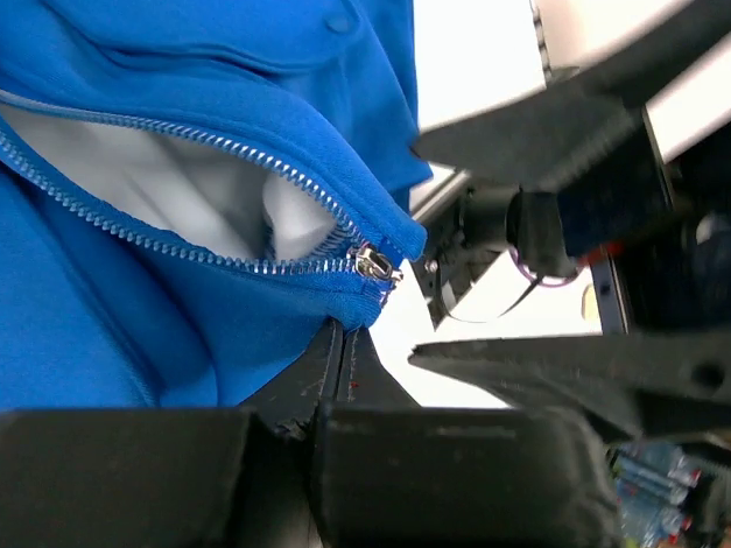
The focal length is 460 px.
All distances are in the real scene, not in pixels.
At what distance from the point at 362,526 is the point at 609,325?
18.6 centimetres

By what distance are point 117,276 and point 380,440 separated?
0.18 m

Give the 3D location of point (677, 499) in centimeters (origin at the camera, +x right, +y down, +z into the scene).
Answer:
(207.6, 150.0, 299.1)

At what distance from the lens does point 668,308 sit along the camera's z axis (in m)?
0.17

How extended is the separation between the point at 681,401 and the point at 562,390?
0.03m

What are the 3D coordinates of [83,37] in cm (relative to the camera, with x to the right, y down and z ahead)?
(-11.4, -9.5, 18.4)

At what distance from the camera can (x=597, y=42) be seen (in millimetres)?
582

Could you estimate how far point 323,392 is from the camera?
8.7 cm

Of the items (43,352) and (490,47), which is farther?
(490,47)

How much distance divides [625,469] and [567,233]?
3.82 m

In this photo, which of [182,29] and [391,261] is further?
[182,29]

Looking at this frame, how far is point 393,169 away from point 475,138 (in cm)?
16.1

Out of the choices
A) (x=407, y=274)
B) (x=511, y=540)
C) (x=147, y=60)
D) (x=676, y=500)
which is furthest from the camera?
(x=676, y=500)

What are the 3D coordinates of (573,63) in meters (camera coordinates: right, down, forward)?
(0.279, -0.283, 0.615)

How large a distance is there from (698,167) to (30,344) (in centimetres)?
25.7

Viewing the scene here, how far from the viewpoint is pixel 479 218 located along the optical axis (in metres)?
0.46

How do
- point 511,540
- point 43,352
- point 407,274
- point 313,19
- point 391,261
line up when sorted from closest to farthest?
point 511,540, point 391,261, point 43,352, point 313,19, point 407,274

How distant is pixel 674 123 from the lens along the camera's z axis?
0.57 meters

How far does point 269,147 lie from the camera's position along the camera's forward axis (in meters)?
0.12

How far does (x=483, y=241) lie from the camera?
18.34 inches

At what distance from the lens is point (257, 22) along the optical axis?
0.24m

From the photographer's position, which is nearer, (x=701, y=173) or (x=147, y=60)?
(x=701, y=173)

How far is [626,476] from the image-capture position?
3237mm
